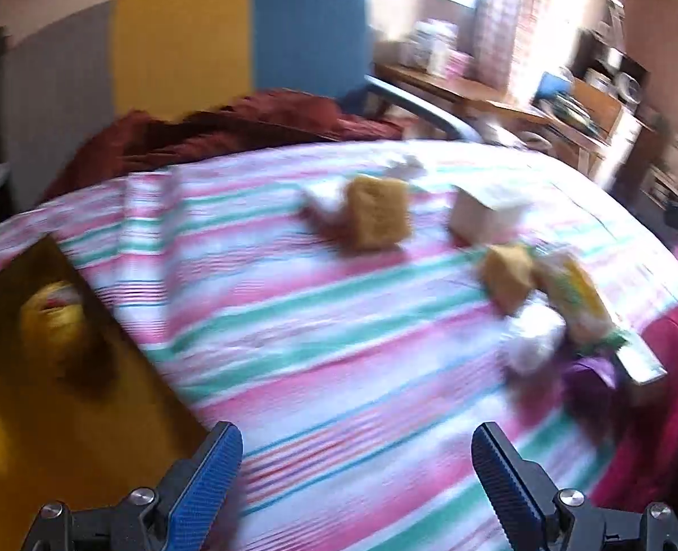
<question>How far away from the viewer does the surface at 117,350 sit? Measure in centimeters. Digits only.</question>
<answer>21.4</answer>
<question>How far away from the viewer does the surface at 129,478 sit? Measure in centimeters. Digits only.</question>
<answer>15.2</answer>
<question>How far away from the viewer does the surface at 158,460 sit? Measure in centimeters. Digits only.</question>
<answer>16.4</answer>
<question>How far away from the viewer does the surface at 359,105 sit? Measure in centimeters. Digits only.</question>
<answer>103.5</answer>
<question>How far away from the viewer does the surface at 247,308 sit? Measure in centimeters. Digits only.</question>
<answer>25.5</answer>
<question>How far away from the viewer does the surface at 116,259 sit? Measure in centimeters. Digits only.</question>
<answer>28.5</answer>
